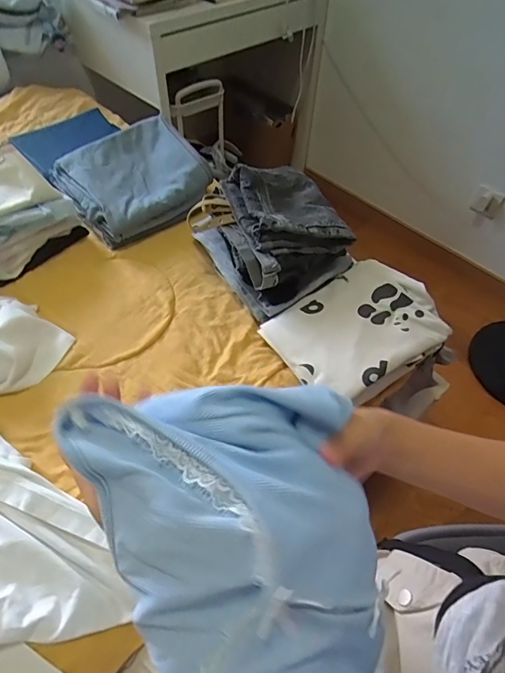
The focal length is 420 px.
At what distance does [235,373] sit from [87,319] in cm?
29.7

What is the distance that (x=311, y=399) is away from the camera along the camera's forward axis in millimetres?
271

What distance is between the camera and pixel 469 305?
1.449m

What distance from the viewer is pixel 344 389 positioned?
65.2cm

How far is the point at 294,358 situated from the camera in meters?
0.693

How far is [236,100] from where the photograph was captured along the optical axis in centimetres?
157.5

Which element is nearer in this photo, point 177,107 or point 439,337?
point 439,337

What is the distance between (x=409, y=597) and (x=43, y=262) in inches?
33.83

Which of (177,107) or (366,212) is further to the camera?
(366,212)

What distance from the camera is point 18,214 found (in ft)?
2.566

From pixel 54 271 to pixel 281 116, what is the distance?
3.742 feet

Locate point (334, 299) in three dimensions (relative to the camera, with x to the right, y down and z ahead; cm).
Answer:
(14.2, -6.4, 72.8)

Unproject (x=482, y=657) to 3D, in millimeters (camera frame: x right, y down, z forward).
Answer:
(189, 263, 343)

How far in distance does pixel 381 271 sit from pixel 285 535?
597 millimetres

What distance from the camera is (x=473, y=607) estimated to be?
1.244 feet

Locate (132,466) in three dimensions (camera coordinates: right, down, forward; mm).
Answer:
(-70, 76, 243)

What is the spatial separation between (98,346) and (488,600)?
25.45 inches

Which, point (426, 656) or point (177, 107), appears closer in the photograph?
point (426, 656)

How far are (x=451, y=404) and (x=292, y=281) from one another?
744 mm

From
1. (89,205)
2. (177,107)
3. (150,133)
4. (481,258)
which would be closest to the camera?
(89,205)

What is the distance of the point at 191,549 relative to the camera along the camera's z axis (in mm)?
230

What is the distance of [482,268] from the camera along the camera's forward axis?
1418 mm

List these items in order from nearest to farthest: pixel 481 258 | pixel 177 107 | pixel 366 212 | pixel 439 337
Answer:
pixel 439 337
pixel 177 107
pixel 481 258
pixel 366 212
